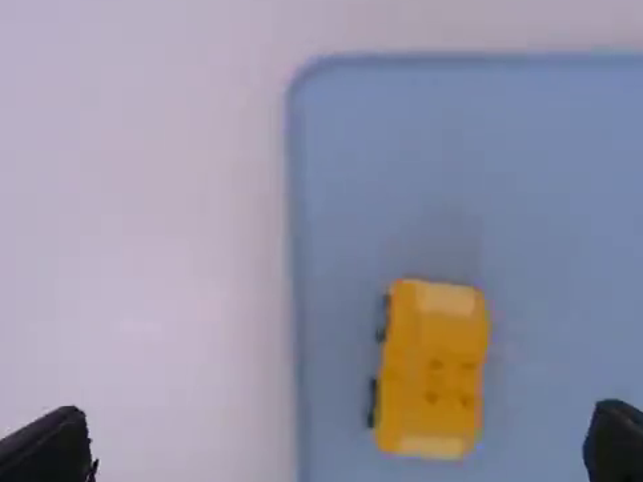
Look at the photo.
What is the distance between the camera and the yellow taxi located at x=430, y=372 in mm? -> Roughly 264 mm.
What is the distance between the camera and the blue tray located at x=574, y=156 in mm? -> Roughly 337 mm.
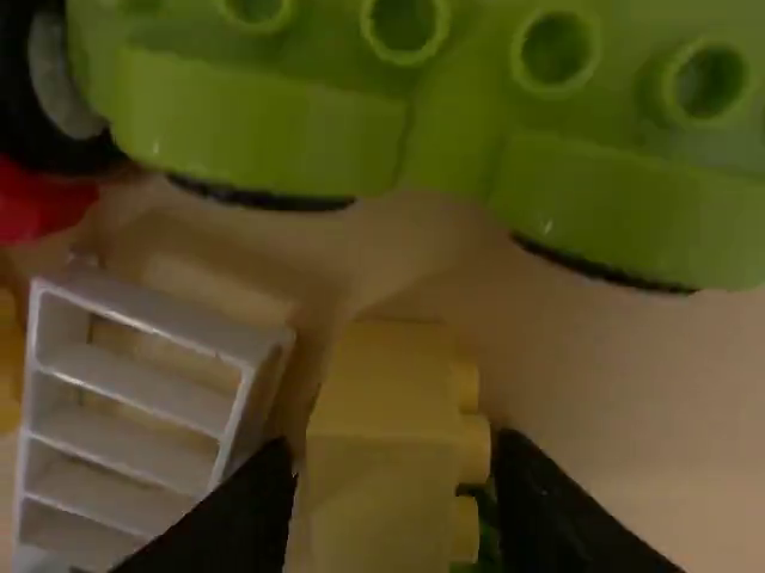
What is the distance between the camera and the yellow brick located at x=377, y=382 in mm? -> Roughly 68 mm.
